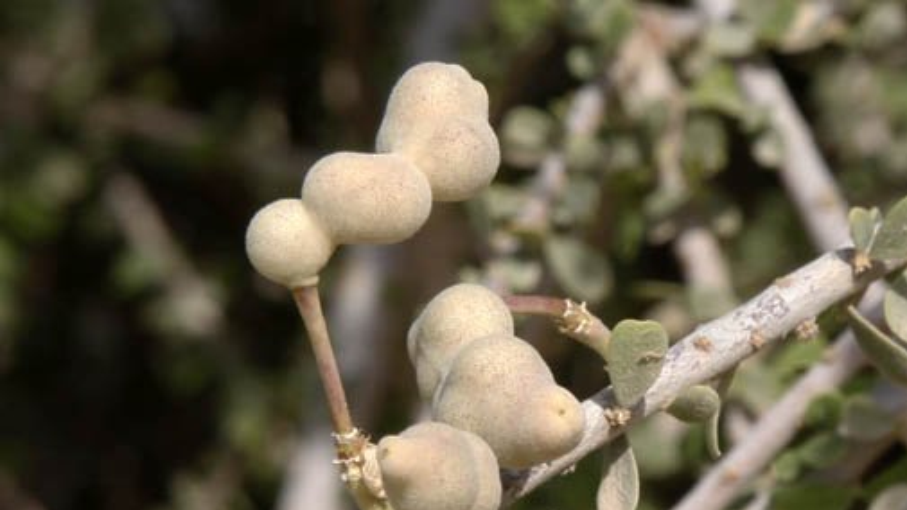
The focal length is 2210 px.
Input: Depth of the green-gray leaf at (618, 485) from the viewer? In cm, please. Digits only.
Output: 27.6
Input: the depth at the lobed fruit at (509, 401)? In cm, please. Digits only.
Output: 24.8
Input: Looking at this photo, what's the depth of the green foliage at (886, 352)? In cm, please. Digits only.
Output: 29.4
